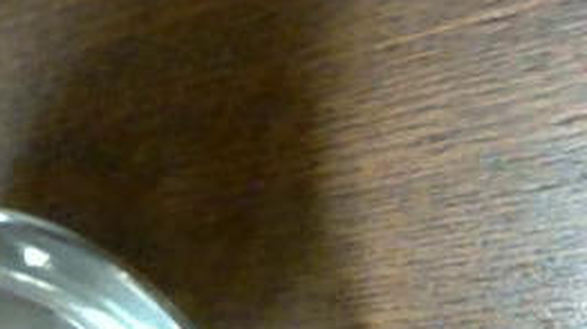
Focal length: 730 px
- Depth of the spot at pixel (404, 39) from the viewer in inches? No need to be exact.
- The camera's distance to the spot at pixel (404, 39) comes out to 3 in.
- How far away from the viewer does the spot at pixel (207, 23) sit in inches? No need to be exact.
- From where the picture was taken, the spot at pixel (207, 23) is about 3 in away.
- I'd like the distance from the camera to the spot at pixel (330, 10). Use inches. No need to be exact.
- The depth of the spot at pixel (330, 10) is 3 in.
- I'm checking: the spot at pixel (498, 151) further than 2.5 in from the camera? Write 1 for yes and 0 for no.
- 1
- Find the depth of the spot at pixel (453, 21). Use inches. No need to be exact.
- The spot at pixel (453, 21) appears at a camera distance of 3 in.
